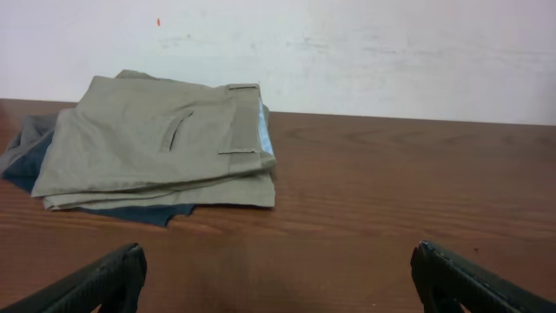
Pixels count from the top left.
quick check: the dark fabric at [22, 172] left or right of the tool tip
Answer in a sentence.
That's left.

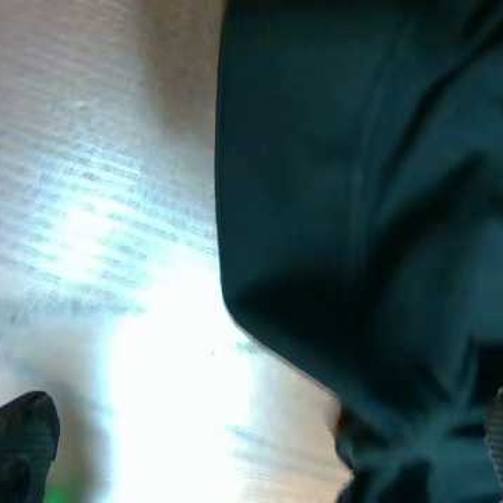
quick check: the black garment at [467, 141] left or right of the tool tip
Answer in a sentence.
That's right.

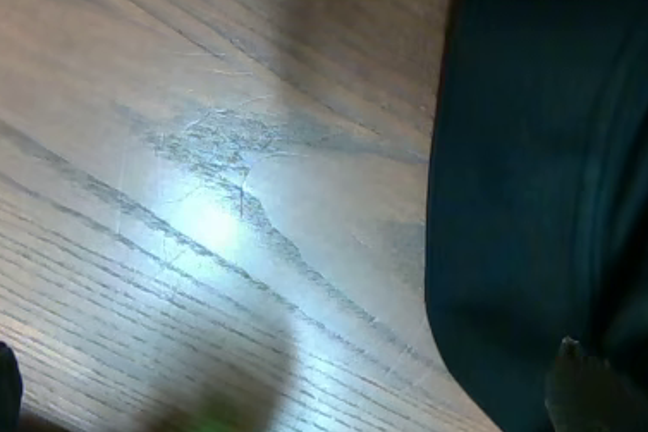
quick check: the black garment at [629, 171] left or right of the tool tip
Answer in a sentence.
That's right.

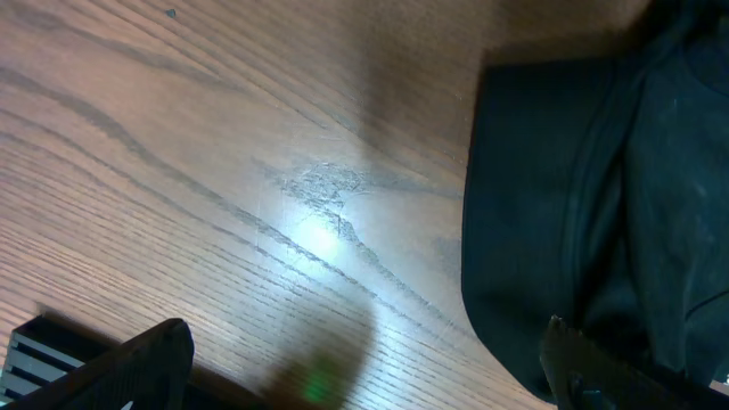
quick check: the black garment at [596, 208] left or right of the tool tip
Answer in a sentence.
That's right.

